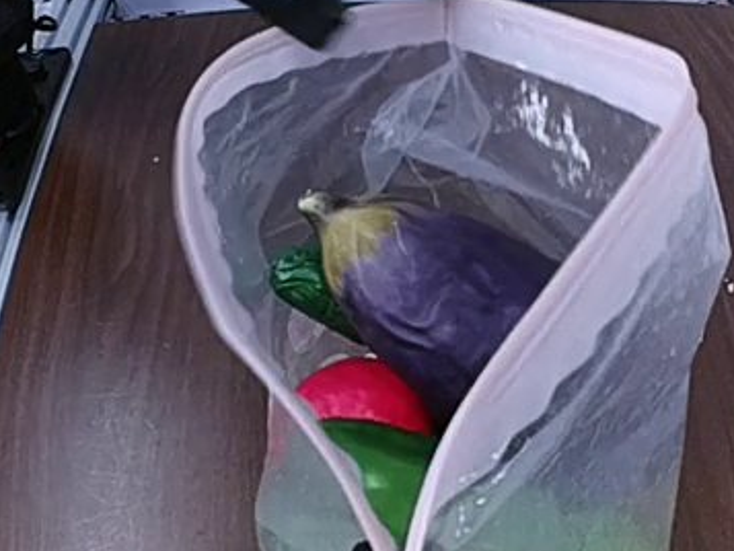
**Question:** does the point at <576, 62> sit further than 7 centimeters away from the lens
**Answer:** yes

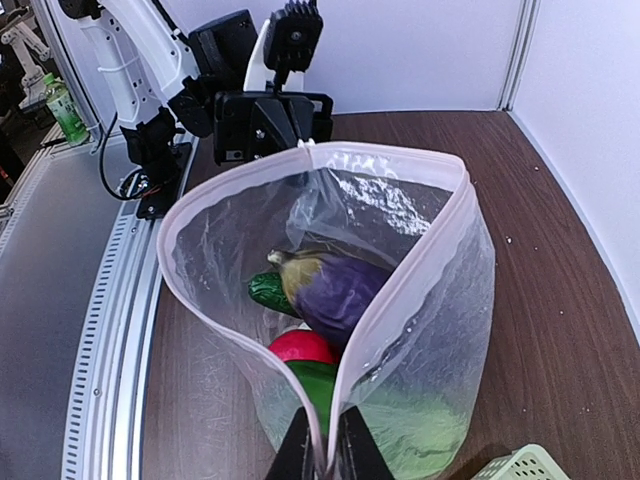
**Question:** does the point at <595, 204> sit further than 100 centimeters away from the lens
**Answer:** no

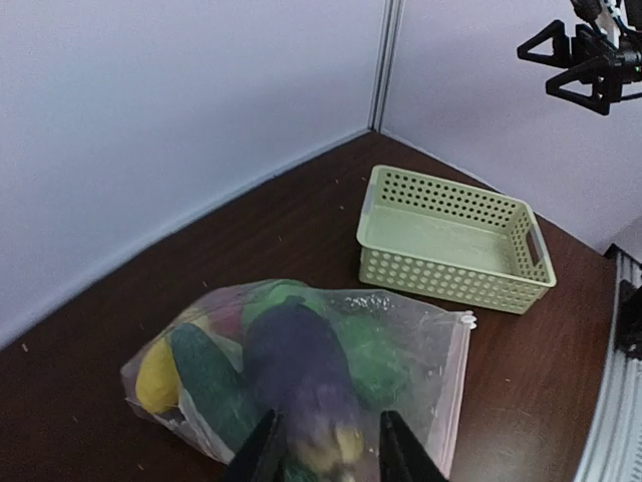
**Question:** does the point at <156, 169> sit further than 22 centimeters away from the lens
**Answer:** yes

